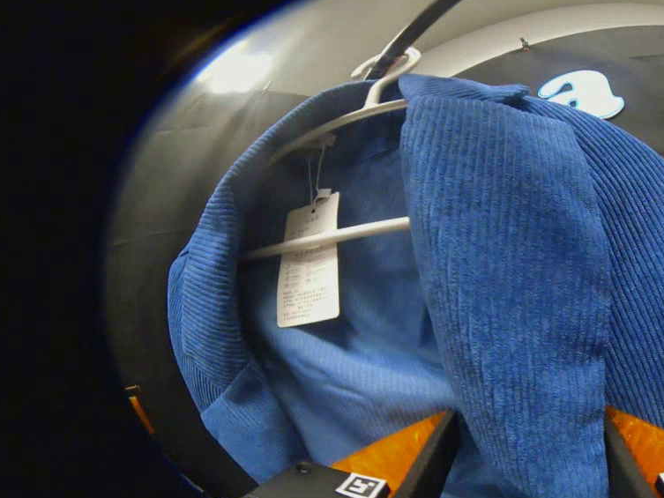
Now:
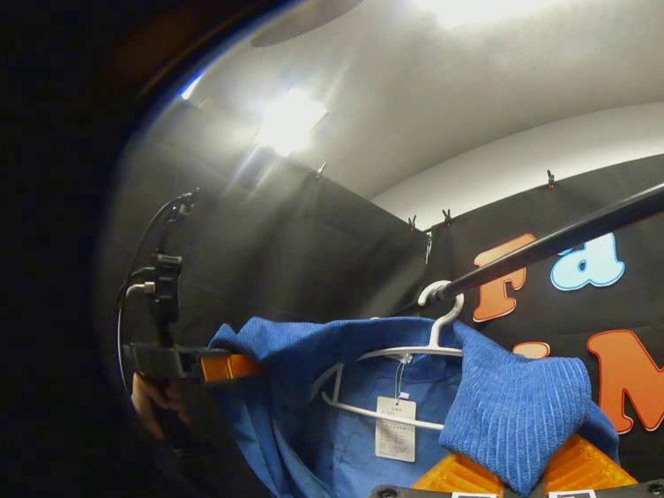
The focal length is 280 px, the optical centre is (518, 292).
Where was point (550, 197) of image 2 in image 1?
[528, 59]
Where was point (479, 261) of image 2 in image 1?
hidden
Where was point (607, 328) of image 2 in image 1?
hidden
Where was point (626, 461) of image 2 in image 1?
hidden
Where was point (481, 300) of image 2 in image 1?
hidden
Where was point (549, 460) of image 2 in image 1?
on the gripper
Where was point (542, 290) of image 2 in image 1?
hidden
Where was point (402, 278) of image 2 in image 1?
hidden
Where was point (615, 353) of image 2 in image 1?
hidden
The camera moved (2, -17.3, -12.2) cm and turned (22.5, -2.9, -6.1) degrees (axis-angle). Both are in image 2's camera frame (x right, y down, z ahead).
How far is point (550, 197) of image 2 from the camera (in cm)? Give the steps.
Match in image 1: (528, 59)
Lens distortion: too large to triangulate
Estimated depth ≈ 101.0 cm
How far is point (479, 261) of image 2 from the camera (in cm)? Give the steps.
Match in image 1: hidden, so can't triangulate
Estimated depth ≈ 103.7 cm
